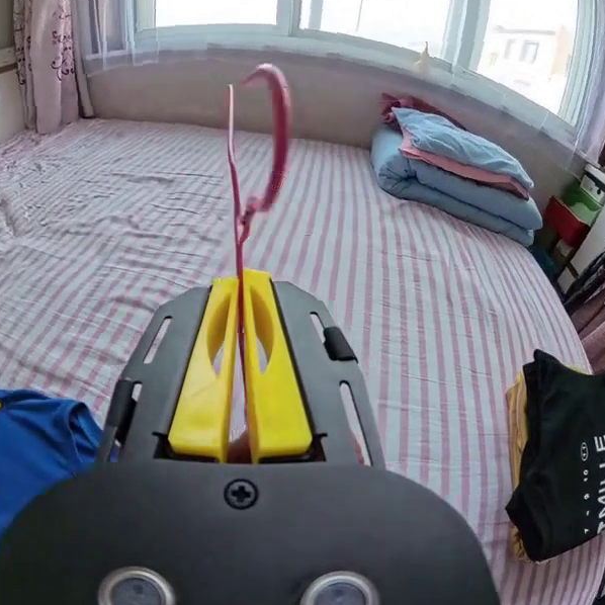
Are the camera and pixel (213, 192) less than 1900mm apart? True or false?
true
Who's farther from the camera here, pixel (400, 91) or pixel (354, 275)? Tell me briefly.
That's pixel (400, 91).
pixel (347, 119) further from lens than pixel (55, 248)
True or false?
true
Estimate the distance from the camera to pixel (70, 260). Tell me briefly.
It's 534mm away.
Say the depth of pixel (76, 449). Tell me briefly.
It's 307mm away.
